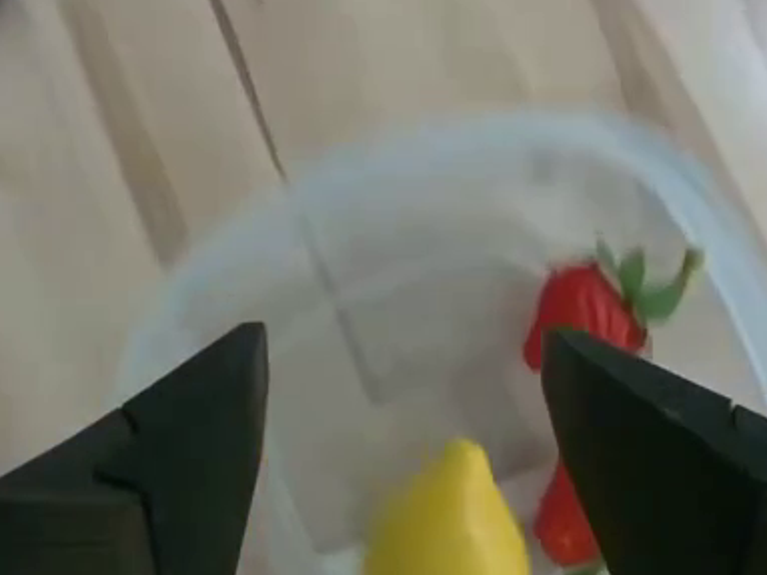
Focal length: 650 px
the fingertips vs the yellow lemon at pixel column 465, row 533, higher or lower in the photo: Higher.
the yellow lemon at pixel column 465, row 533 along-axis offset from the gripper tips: 3.5 centimeters.
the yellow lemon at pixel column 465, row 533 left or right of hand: Right.
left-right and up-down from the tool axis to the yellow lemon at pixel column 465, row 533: 1.7 centimeters right, then 7.5 centimeters down.
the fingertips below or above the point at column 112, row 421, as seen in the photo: Above.
